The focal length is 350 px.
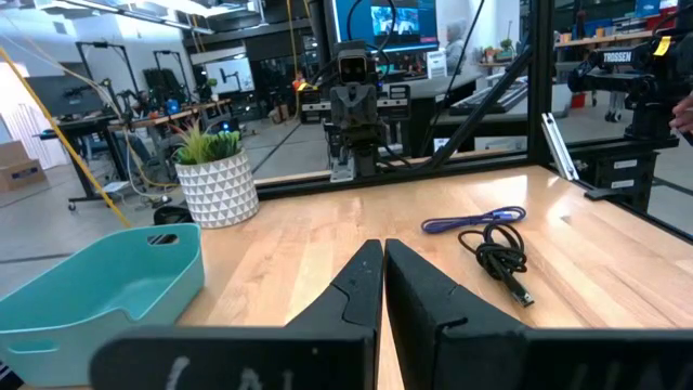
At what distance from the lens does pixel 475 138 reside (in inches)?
35.55

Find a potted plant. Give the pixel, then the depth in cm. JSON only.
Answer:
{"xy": [218, 179], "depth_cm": 62.4}

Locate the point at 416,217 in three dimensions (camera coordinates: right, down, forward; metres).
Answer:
(0.109, 0.031, 0.575)

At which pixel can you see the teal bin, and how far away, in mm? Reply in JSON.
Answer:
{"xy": [99, 293], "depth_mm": 434}

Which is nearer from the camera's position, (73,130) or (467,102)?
(467,102)

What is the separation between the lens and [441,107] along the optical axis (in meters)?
1.025

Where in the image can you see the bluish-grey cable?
[476,220]

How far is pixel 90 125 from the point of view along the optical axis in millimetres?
3884

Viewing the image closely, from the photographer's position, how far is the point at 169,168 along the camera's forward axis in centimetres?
456.6

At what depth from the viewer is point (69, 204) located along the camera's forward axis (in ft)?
13.918

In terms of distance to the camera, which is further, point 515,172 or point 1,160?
point 1,160

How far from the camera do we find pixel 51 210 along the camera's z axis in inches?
163.69

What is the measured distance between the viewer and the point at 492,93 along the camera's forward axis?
690 millimetres

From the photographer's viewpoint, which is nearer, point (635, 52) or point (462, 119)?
point (635, 52)

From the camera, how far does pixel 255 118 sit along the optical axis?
5951 mm

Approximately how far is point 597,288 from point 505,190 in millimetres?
300

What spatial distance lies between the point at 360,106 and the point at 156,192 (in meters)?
4.387

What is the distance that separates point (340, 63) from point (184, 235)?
1.150ft

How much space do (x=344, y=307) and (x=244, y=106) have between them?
6.273 metres

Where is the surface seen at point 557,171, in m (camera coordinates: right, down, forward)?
(0.404, -0.052, 0.678)
